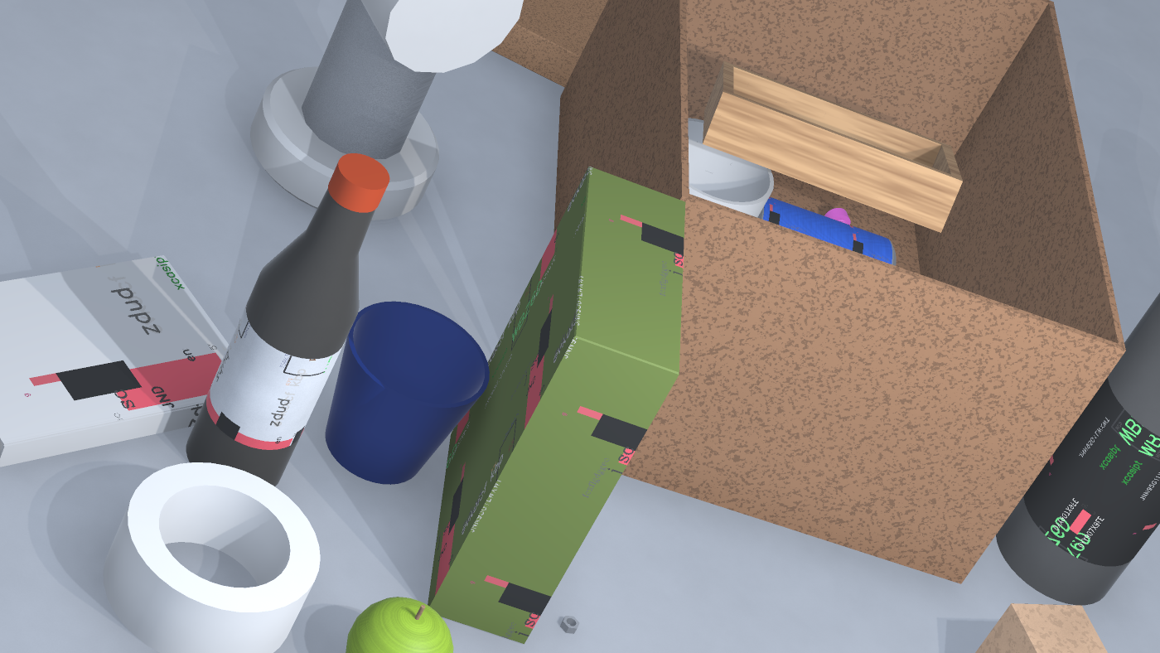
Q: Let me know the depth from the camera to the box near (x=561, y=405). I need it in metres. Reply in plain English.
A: Estimated at 1.51 meters.
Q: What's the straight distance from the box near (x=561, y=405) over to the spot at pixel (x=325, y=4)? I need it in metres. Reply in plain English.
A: Best guess: 0.63 meters.
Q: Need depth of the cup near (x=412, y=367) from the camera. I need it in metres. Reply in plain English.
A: 1.71 meters or so.
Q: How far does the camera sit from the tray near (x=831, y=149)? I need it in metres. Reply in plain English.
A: The camera is 1.85 meters from the tray near (x=831, y=149).
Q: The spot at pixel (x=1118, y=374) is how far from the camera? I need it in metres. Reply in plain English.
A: The spot at pixel (x=1118, y=374) sits about 1.79 meters away.
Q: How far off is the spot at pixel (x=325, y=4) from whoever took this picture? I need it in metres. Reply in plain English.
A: Maybe 2.05 meters.
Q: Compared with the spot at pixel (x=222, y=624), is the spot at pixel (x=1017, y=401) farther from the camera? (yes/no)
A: Yes.
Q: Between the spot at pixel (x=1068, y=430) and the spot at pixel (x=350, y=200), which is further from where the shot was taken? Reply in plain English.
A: My answer is the spot at pixel (x=1068, y=430).
